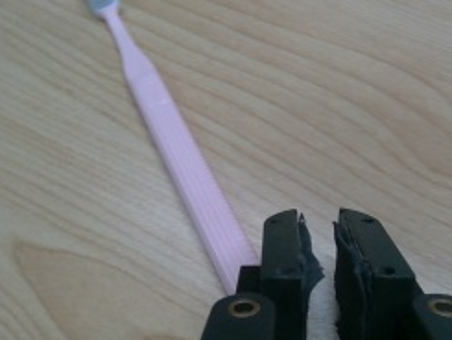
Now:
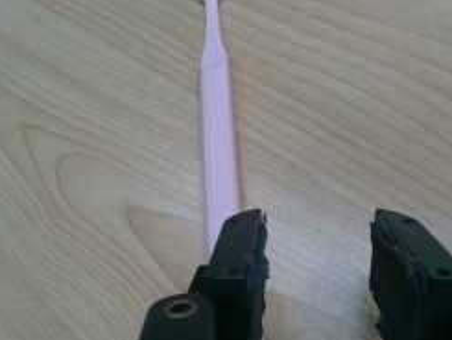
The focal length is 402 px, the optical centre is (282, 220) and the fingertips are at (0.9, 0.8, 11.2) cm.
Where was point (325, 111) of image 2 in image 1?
[238, 129]
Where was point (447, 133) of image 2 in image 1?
[366, 151]
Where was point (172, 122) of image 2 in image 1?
[73, 146]
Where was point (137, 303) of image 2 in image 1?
out of view
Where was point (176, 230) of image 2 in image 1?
[68, 268]
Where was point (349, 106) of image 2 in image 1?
[264, 123]
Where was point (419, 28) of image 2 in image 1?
[340, 39]
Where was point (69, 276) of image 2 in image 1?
out of view
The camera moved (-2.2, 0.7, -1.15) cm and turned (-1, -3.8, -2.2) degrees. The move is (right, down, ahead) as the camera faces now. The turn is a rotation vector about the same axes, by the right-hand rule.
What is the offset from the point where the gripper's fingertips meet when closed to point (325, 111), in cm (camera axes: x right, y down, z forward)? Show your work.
In image 1: (238, 129)
Lens distortion: small
Corrected for the turn = (238, 129) rotated by (1, 3.8, 2.2) degrees = (268, 121)
Shift in x = 268 - 325 = -57 px
Pixels from centre = 268 - 282 = -14 px
Depth = (focal length · move right - pixels from centre · move ahead) / shift = (402 · (-2.2) - (-14) · (-1.15)) / (-57) = (-884.4 - 16.1) / (-57) = -900.5 / (-57) = 15.8 cm
Right of the camera = (x - centre x) · depth / focal length = (325 - 282) · 15.8 / 402 = 1.7 cm
Down from the camera = (y - centre y) · depth / focal length = (111 - 220) · 15.8 / 402 = -4.3 cm
Offset = (right, down, depth) - fingertips = (1.7, -4.3, 15.8) - (0.9, 0.8, 11.2) = (0.8, -5.1, 4.6) cm
Is that point where the fingertips would close? no
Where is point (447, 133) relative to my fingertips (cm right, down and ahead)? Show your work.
In image 1: (366, 151)
Lens distortion: small
Corrected for the turn = (366, 151) rotated by (1, 3.8, 2.2) degrees = (397, 146)
Shift in x = 397 - 447 = -50 px
Pixels from centre = 397 - 282 = 115 px
Depth = (focal length · move right - pixels from centre · move ahead) / shift = (402 · (-2.2) - 115 · (-1.15)) / (-50) = (-884.4 - (-132.25)) / (-50) = -752.15 / (-50) = 15.0 cm
Right of the camera = (x - centre x) · depth / focal length = (447 - 282) · 15.0 / 402 = 6.2 cm
Down from the camera = (y - centre y) · depth / focal length = (133 - 220) · 15.0 / 402 = -3.2 cm
Offset = (right, down, depth) - fingertips = (6.2, -3.2, 15.0) - (0.9, 0.8, 11.2) = (5.3, -4.0, 3.8) cm
Is that point where the fingertips would close? no
